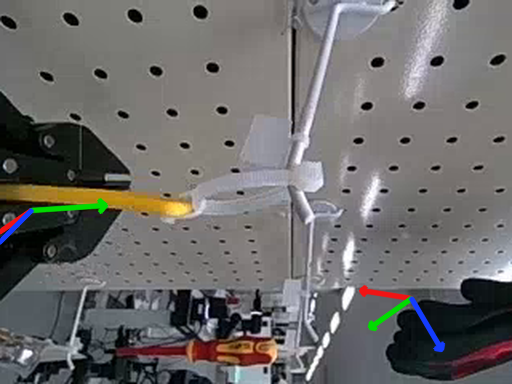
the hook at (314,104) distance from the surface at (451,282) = 0.423 metres.
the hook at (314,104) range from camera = 0.114 metres.
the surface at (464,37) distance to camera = 0.155 metres.
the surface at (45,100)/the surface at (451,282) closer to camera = The surface at (45,100).
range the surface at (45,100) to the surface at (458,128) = 0.241 metres.
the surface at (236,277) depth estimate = 0.441 metres.
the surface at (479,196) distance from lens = 0.264 metres.
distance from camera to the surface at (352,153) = 0.227 metres.
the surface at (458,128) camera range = 0.203 metres.
